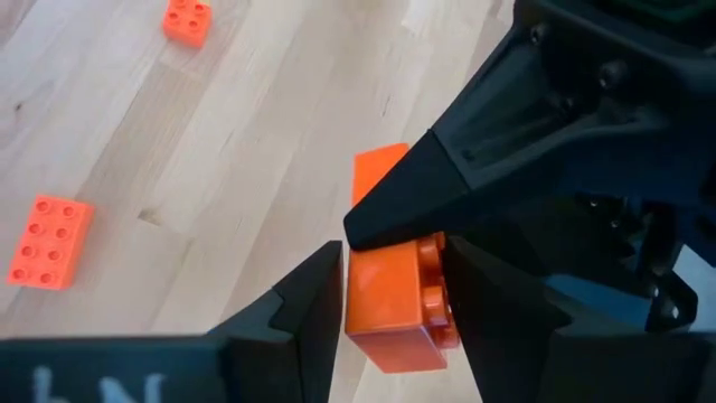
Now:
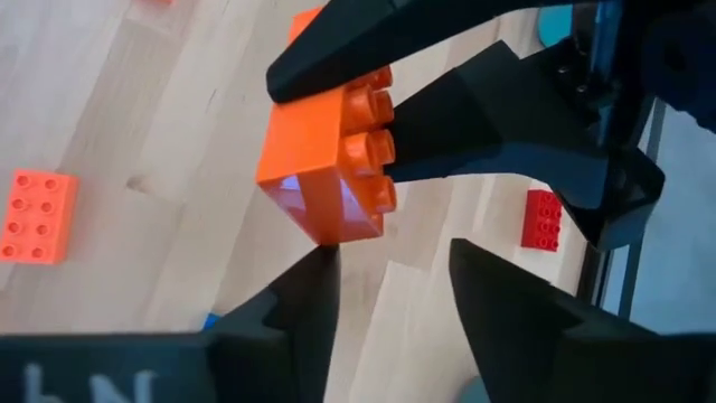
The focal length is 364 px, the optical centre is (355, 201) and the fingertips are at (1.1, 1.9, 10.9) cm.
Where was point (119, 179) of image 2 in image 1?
[132, 210]
